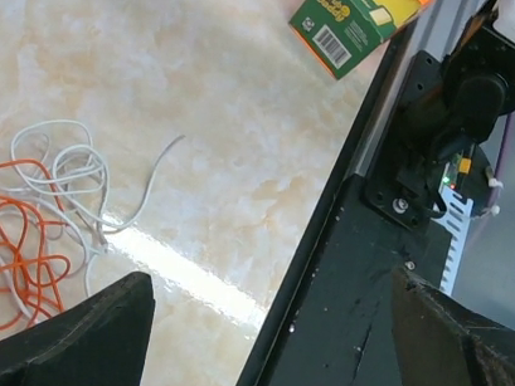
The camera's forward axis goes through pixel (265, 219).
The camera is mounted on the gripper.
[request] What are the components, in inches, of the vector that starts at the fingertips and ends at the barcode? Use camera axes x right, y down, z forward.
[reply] (2.0, -7.0, 11.0)
